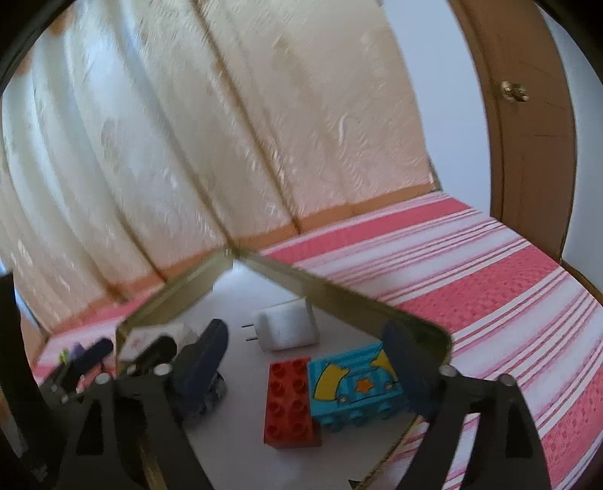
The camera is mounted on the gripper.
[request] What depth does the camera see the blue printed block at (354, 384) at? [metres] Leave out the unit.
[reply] 0.114
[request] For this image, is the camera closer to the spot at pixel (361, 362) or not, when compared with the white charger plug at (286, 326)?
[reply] Yes
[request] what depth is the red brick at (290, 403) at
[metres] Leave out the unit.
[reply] 0.125
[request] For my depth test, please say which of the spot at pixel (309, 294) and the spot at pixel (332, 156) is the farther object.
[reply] spot at pixel (332, 156)
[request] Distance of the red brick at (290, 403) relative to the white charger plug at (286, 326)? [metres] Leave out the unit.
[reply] 0.070
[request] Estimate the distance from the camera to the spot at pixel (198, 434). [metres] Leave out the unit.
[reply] 0.133
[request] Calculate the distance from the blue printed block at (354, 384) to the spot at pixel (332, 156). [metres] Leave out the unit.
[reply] 0.287
